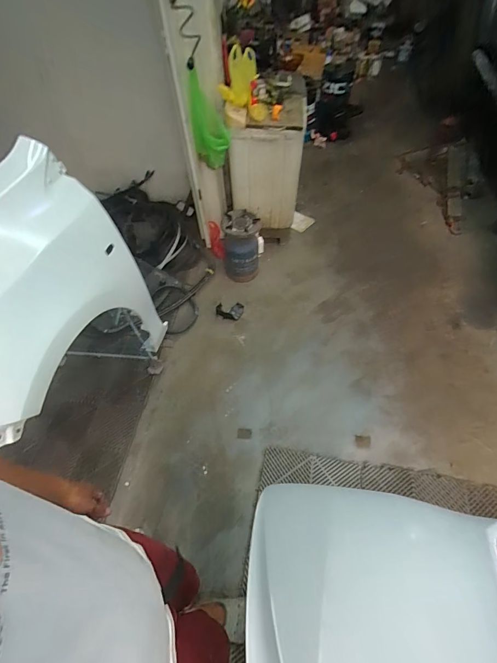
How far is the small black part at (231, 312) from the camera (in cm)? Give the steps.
Edge pixels: (215, 311), (244, 311)
Physical size ≈ 16.0 cm
Apparent size = 244 - 215 = 29 px
Focal length ≈ 330 px
Distance = focal length · physical size / apparent size = 330 · 16.0 / 29 = 182.1 cm
